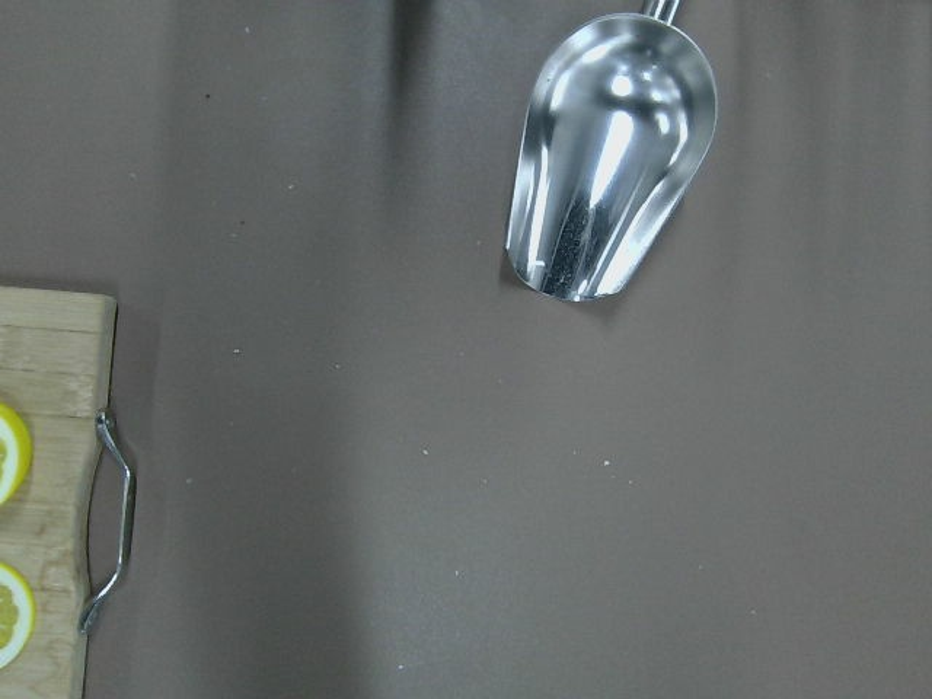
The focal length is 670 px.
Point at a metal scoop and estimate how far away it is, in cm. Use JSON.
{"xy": [619, 124], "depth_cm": 35.6}
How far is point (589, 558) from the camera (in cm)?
37.9
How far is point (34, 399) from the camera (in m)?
0.347
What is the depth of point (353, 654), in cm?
36.9
